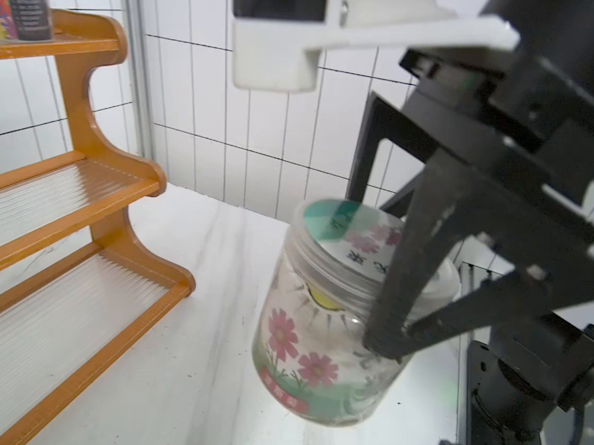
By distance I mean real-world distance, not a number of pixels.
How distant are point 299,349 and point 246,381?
0.247 meters

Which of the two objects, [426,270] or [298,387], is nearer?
[426,270]

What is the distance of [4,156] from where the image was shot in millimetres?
541

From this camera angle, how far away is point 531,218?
10.8 centimetres

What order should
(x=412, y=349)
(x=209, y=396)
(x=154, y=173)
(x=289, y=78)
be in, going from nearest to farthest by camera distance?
(x=289, y=78) < (x=412, y=349) < (x=209, y=396) < (x=154, y=173)

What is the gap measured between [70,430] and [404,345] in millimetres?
325

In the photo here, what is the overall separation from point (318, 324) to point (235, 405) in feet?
0.813

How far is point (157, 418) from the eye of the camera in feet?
1.056

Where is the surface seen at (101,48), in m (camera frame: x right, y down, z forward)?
(-0.191, -0.157, 0.339)

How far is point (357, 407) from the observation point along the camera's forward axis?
173mm

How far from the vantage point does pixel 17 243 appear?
26.2 cm

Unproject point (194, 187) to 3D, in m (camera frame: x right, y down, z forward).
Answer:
(-0.237, -0.072, 0.804)

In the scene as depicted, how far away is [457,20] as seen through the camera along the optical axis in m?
0.116

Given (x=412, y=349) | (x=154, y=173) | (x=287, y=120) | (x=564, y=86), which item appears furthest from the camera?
(x=287, y=120)

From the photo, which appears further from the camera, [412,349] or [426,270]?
[412,349]

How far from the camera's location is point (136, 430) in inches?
12.13

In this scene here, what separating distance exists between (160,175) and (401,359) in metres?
0.339

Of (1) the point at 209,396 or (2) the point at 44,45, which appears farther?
(1) the point at 209,396

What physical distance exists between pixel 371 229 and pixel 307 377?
0.075 metres

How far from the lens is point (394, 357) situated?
15.3 centimetres

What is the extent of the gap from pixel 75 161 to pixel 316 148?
0.416m

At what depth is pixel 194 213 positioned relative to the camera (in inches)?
25.98

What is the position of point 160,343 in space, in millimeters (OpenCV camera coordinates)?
(-164, 137, 397)
